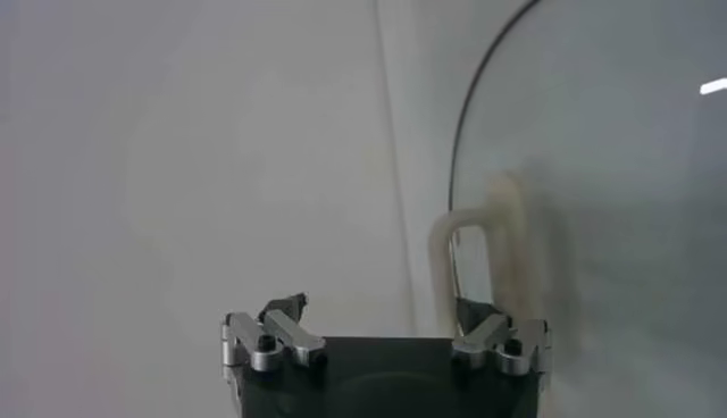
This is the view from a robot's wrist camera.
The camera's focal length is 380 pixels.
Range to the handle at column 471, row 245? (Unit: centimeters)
Relative to the camera, the handle at column 471, row 245 sits at a depth of 33.3 centimeters.
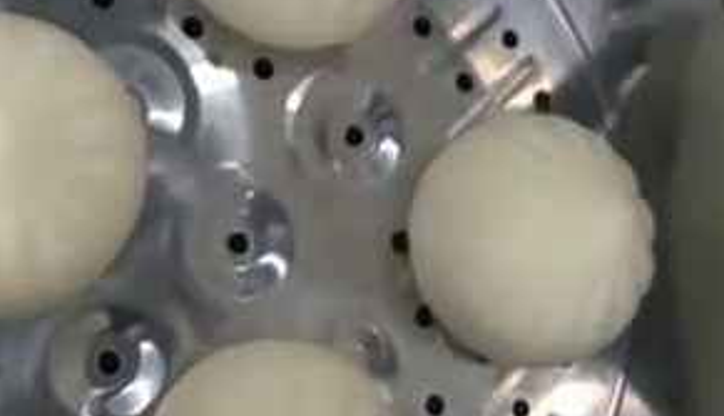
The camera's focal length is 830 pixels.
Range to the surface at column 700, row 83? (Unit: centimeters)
Relative to the camera, the surface at column 700, row 83 sits at a depth of 26.5 centimeters.
